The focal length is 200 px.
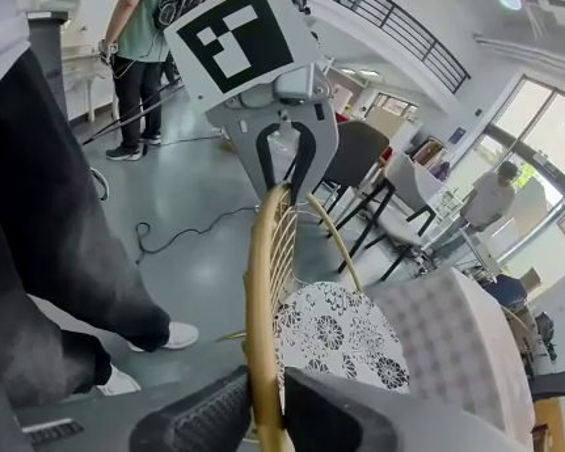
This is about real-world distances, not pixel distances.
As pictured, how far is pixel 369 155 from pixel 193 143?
60.58 inches

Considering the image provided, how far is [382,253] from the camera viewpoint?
1823 millimetres

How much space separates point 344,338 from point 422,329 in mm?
356

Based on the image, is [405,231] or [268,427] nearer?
[268,427]

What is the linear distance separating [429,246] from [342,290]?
3201mm

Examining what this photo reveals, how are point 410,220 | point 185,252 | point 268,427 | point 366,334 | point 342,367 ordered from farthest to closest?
point 410,220
point 185,252
point 366,334
point 342,367
point 268,427

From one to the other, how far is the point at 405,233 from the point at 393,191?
311 millimetres

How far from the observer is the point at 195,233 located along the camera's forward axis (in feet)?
3.40

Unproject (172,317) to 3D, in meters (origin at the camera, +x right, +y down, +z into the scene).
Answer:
(-0.451, 0.361, 0.676)

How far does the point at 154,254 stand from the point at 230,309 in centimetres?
46.0

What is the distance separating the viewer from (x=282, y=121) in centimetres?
17.3

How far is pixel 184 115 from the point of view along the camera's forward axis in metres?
2.26

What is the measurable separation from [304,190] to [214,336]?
74.6 cm

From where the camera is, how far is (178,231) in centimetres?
100.0

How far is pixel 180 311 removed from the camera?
2.329ft

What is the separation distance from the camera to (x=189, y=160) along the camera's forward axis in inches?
60.91

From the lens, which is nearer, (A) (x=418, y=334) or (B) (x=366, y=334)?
(B) (x=366, y=334)

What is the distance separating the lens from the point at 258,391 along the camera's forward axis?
81 mm

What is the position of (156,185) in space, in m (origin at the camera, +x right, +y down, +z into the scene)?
(-0.817, -0.299, 1.185)

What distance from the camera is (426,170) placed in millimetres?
2920

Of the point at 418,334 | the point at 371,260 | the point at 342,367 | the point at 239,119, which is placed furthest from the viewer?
the point at 371,260

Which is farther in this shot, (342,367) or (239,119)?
(342,367)

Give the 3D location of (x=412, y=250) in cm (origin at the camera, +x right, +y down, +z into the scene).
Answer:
(143.1, 22.1, 199.4)
